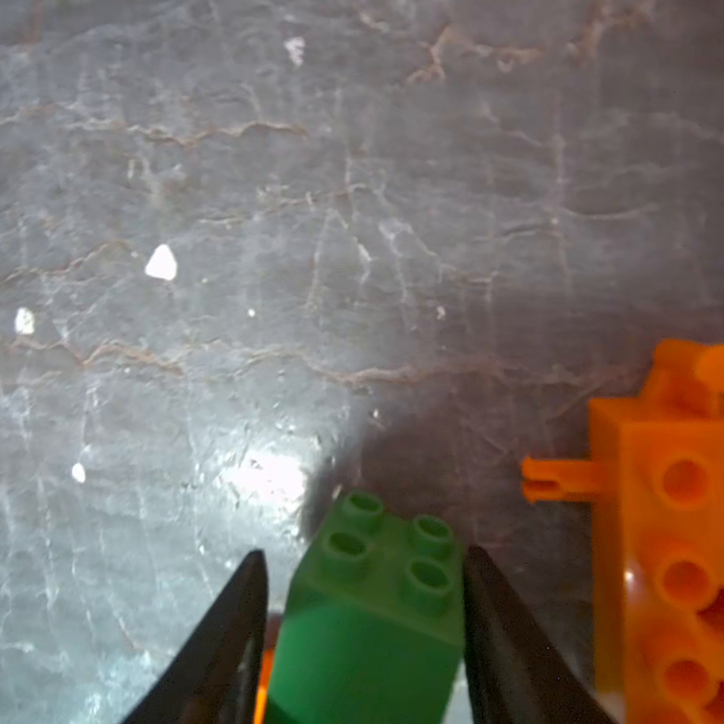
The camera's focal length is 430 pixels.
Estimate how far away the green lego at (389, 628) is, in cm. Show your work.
True span ≈ 3.1 cm
Opposite edges: (286, 600), (464, 649)
Span in pixels = √((464 − 286)² + (649 − 600)²) = 185 px
Distance from the camera = focal length × true span ÷ span in pixels = 430 × 3.1 ÷ 185 = 7.2 cm
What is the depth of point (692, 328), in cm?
8.8
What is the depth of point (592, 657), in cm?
9.8
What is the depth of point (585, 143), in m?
0.089
